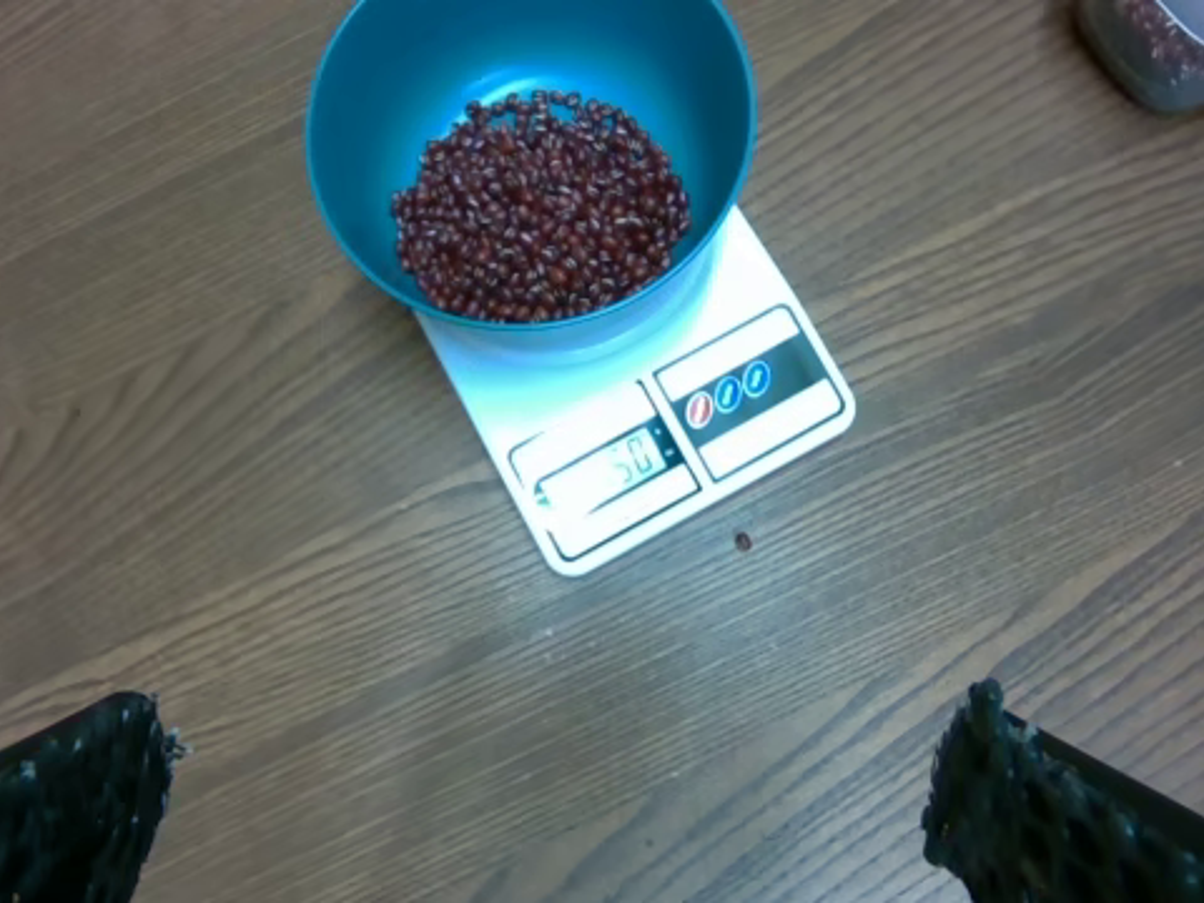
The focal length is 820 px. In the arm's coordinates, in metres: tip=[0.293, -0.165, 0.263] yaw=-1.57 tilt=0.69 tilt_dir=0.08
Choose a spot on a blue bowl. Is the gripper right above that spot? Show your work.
Blue bowl: pixel (425, 53)
Where the gripper would land: (601, 671)
Gap right in the picture ≈ -0.075 m
Gap up in the picture ≈ 0.258 m
Picture right, in the arm's axes = (cos(yaw), sin(yaw)) = (cos(-1.57), sin(-1.57)) = (0.001, -1.000)
Picture up, in the arm's axes = (-sin(yaw), cos(yaw)) = (1.000, 0.001)
Move = gap right × picture right + gap up × picture up = -0.075 × (0.001, -1.000) + 0.258 × (1.000, 0.001) = (0.258, 0.075) m
Target = tip + move = (0.293, -0.165) + (0.258, 0.075) = (0.551, -0.090) m
Distance to move = √(0.258² + 0.075²) = 0.269 m
Lined up (within 0.02 m)? 0.269 ≥ 0.02, so no
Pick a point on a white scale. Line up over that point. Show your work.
White scale: pixel (643, 417)
Where the gripper would land: (601, 671)
Gap right in the picture ≈ 0.018 m
Gap up in the picture ≈ 0.109 m
Picture right, in the arm's axes = (cos(yaw), sin(yaw)) = (cos(-1.57), sin(-1.57)) = (0.001, -1.000)
Picture up, in the arm's axes = (-sin(yaw), cos(yaw)) = (1.000, 0.001)
Move = gap right × picture right + gap up × picture up = 0.018 × (0.001, -1.000) + 0.109 × (1.000, 0.001) = (0.109, -0.018) m
Target = tip + move = (0.293, -0.165) + (0.109, -0.018) = (0.402, -0.183) m
Distance to move = √(0.109² + (-0.018)²) = 0.110 m
Lined up already (within 0.02 m)? 0.110 ≥ 0.02, so no
